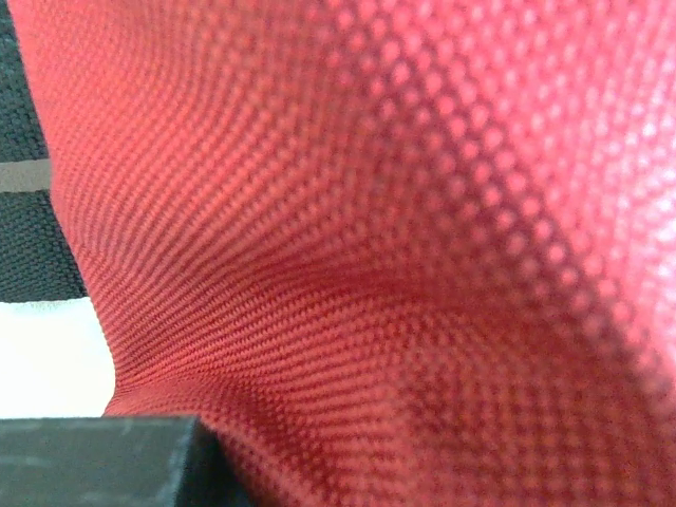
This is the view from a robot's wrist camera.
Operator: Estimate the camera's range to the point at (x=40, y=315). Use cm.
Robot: 14.6 cm, roughly.
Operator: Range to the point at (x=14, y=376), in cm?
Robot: Somewhere near 14.5 cm.
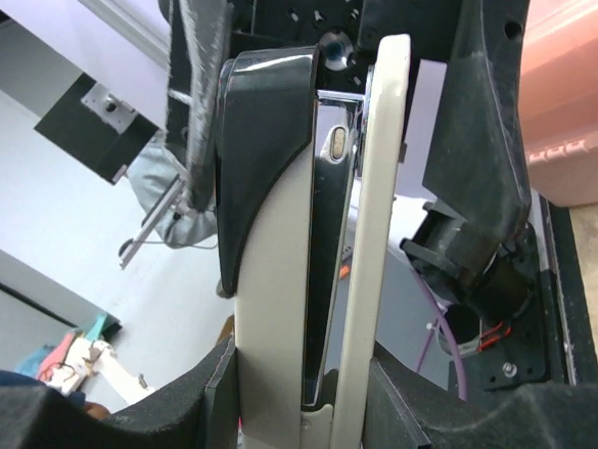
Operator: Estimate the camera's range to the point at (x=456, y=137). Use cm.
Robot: 15.9 cm, roughly.
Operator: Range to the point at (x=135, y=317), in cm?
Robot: Somewhere near 245.9 cm.
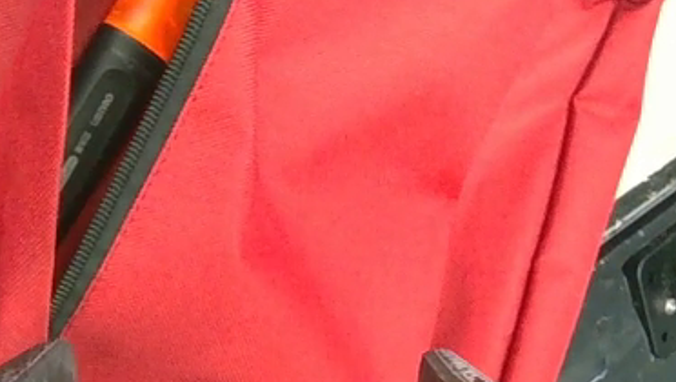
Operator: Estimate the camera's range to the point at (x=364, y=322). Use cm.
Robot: 28.9 cm, roughly.
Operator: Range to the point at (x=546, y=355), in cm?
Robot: Somewhere near 32.0 cm.
